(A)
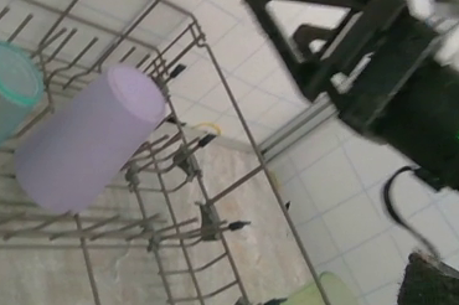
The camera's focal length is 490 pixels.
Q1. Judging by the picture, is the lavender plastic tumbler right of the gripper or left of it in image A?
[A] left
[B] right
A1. A

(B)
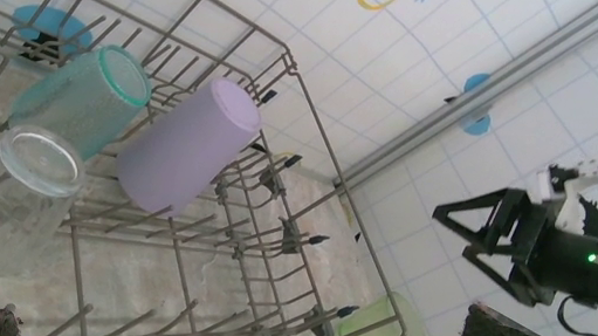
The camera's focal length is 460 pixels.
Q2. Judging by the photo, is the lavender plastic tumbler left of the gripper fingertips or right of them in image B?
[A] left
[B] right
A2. A

